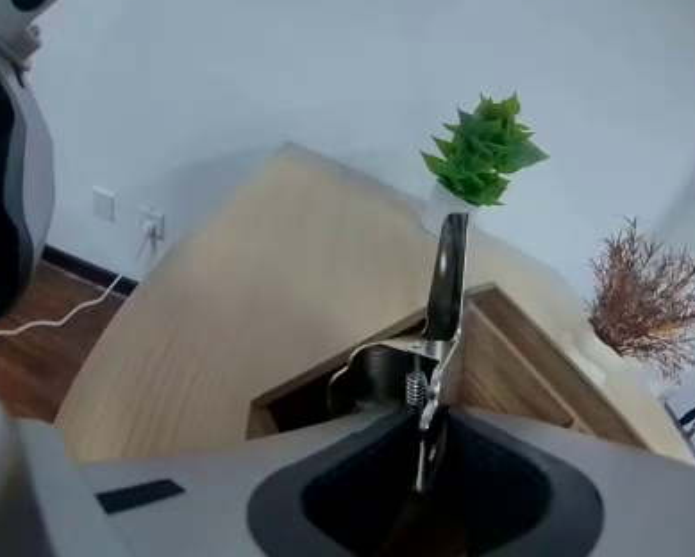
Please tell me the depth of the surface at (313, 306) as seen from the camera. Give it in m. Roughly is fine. around 0.26 m
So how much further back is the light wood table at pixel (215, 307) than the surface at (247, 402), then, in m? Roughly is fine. around 0.05 m
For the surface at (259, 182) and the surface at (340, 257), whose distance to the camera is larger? the surface at (259, 182)
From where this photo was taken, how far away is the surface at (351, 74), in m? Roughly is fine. around 0.55 m
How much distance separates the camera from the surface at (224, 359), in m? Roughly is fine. around 0.19 m
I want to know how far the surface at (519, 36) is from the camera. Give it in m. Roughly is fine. around 0.43 m
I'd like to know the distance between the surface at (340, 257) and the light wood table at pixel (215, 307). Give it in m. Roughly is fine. around 0.16 m
